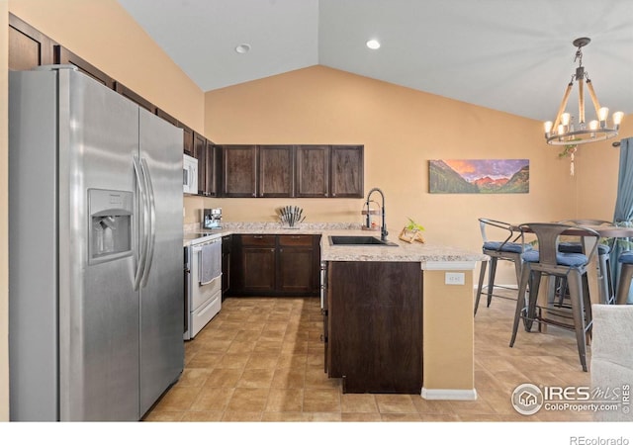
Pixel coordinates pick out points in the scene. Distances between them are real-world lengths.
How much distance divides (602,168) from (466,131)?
75.7 inches

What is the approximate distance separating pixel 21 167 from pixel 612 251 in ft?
17.1

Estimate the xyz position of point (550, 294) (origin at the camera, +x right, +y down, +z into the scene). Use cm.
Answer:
(270, 83, 390)

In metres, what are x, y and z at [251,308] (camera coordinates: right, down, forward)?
(-0.82, 1.08, 4.28)

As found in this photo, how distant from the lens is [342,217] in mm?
5316

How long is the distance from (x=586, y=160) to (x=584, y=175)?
223mm

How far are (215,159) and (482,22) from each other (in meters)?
3.73

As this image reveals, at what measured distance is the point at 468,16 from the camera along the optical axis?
3373mm

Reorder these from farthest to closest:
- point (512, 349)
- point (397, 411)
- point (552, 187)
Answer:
point (552, 187) > point (512, 349) > point (397, 411)

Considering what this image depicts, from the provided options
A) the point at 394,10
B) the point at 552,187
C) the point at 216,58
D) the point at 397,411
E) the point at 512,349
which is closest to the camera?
the point at 397,411

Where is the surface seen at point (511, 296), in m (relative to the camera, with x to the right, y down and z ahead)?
(2.84, 1.07, 4.91)

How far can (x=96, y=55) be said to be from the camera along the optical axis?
8.93 ft

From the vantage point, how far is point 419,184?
5309 mm

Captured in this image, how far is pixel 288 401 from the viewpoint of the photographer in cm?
211

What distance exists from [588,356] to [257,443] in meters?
3.28

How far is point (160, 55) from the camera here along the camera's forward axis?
12.5 ft

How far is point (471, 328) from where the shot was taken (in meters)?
2.12

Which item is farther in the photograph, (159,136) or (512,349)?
(512,349)

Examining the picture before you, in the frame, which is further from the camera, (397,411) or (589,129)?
(589,129)

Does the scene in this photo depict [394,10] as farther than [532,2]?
Yes

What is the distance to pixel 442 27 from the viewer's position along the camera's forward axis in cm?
364

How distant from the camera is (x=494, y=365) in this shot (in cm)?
262

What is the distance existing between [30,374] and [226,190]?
12.7 feet
